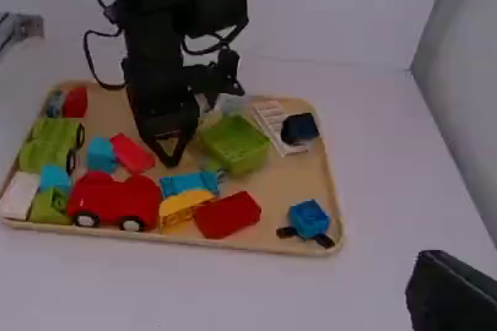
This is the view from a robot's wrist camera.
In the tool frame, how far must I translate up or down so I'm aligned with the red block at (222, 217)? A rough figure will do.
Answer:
down: 10 inches
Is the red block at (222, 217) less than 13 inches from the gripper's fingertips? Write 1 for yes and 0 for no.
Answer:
0
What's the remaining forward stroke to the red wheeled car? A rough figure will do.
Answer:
13 inches
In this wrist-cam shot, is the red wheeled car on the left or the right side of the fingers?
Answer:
left
